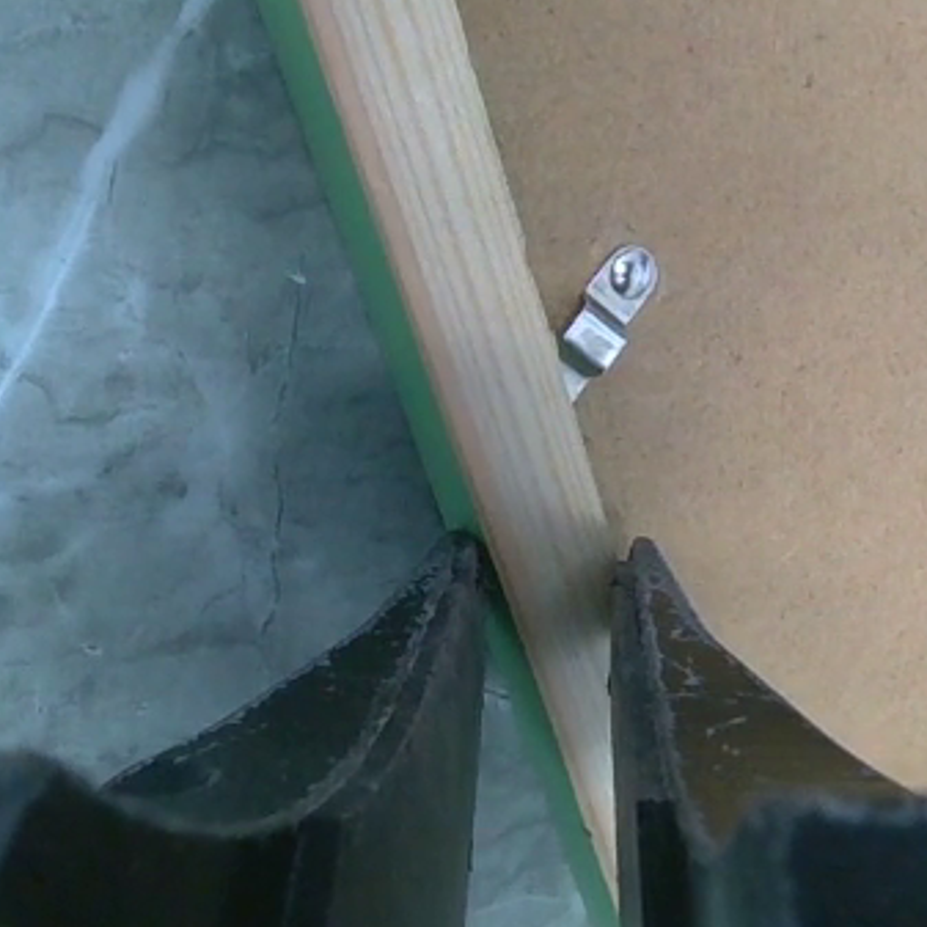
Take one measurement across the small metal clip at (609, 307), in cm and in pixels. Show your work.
True size ≈ 2.0 cm
Endpoints: (567, 385), (643, 247)
Apparent size = √((643 − 567)² + (385 − 247)²) = 158 px
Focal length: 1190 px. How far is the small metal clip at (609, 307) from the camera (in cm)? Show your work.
Distance = focal length × true size / apparent size = 1190 × 2.0 / 158 = 15.1 cm
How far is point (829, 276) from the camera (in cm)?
16.5
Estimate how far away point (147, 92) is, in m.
0.124
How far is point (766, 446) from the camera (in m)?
0.169
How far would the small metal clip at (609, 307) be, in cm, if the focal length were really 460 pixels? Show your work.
Distance = focal length × true size / apparent size = 460 × 2.0 / 158 = 5.8 cm
